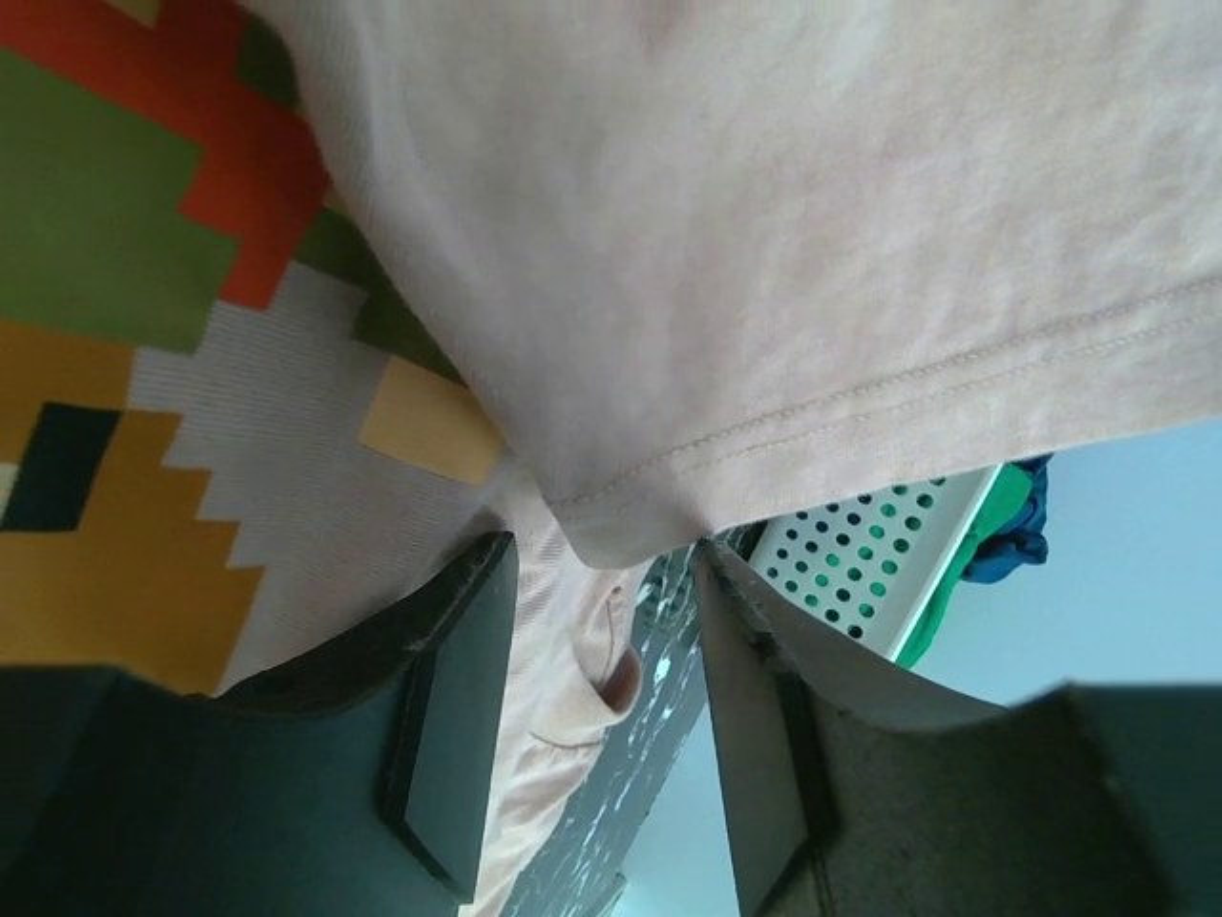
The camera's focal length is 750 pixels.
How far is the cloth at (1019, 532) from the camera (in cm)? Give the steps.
Real size ~ 7.5 cm
Opposite edges: (997, 581), (1048, 470)
Apparent size = sqrt((1048 - 997)**2 + (581 - 470)**2) = 122 px
Distance from the camera = focal length * real size / apparent size = 750 * 7.5 / 122 = 46.1 cm
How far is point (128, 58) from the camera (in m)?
0.062
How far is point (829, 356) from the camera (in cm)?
14.3
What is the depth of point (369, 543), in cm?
11.7
